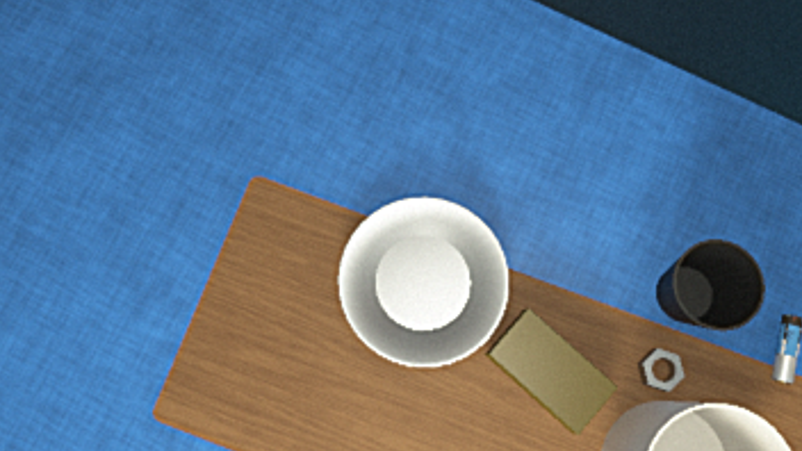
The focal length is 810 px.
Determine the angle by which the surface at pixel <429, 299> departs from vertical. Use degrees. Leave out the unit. 90
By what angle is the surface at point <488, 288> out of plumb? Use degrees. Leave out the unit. 67
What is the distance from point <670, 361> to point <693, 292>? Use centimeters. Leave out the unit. 8.2
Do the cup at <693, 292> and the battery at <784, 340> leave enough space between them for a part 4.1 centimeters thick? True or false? true
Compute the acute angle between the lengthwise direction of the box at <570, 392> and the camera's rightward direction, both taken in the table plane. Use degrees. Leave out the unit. 42
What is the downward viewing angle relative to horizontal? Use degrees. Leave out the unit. 79
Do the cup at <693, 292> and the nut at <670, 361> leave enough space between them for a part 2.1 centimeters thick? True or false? true
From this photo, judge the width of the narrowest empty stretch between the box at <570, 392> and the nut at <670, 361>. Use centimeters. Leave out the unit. 3.4
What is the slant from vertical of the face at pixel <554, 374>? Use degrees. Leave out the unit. 90
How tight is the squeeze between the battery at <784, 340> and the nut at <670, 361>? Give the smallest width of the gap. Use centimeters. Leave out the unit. 9.5
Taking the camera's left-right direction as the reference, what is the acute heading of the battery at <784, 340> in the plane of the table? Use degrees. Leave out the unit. 75
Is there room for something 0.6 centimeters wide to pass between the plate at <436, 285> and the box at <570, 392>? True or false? true
